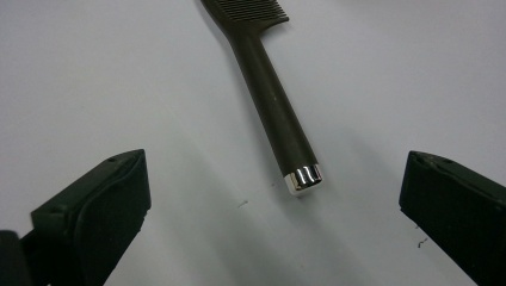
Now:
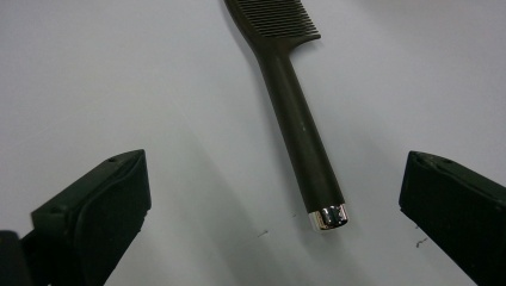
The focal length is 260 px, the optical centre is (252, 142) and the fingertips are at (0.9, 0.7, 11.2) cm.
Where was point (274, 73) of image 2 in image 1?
[246, 52]
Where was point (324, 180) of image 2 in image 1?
[296, 144]
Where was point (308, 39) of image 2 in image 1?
[278, 22]
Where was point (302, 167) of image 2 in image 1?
[275, 133]
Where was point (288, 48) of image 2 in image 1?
[258, 30]
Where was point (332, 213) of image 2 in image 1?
[305, 173]
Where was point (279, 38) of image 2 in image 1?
[250, 22]
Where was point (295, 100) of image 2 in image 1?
[266, 75]
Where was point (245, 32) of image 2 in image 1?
[217, 19]
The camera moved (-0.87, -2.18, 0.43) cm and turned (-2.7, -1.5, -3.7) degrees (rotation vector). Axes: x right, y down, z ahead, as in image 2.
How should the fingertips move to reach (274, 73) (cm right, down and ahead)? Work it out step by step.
In image 1: (246, 52)
Lens distortion: small
With the camera's turn undone = (246, 52) rotated by (2.7, 1.5, 3.7) degrees = (259, 38)
Parallax in y = 38 - 73 = -35 px
Pixels from centre = 38 - 142 = -104 px
Depth = (focal length * move down - pixels from centre * move ahead) / parallax = (260 * (-2.18) - (-104) * 0.43) / (-35) = (-566.8 - (-44.72)) / (-35) = -522.08 / (-35) = 14.9 cm
Right of the camera = (x - centre x) * depth / focal length = (274 - 252) * 14.9 / 260 = 1.3 cm
Down from the camera = (y - centre y) * depth / focal length = (73 - 142) * 14.9 / 260 = -4.0 cm
Offset = (right, down, depth) - fingertips = (1.3, -4.0, 14.9) - (0.9, 0.7, 11.2) = (0.4, -4.7, 3.7) cm
Would the fingertips close on that exact spot? no
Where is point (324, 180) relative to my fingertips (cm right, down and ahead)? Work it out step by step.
In image 1: (296, 144)
Lens distortion: small
With the camera's turn undone = (296, 144) rotated by (2.7, 1.5, 3.7) degrees = (303, 135)
Parallax in y = 135 - 180 = -45 px
Pixels from centre = 135 - 142 = -7 px
Depth = (focal length * move down - pixels from centre * move ahead) / parallax = (260 * (-2.18) - (-7) * 0.43) / (-45) = (-566.8 - (-3.01)) / (-45) = -563.79 / (-45) = 12.5 cm
Right of the camera = (x - centre x) * depth / focal length = (324 - 252) * 12.5 / 260 = 3.5 cm
Down from the camera = (y - centre y) * depth / focal length = (180 - 142) * 12.5 / 260 = 1.8 cm
Offset = (right, down, depth) - fingertips = (3.5, 1.8, 12.5) - (0.9, 0.7, 11.2) = (2.6, 1.1, 1.3) cm
Would the fingertips close on that exact spot? maybe
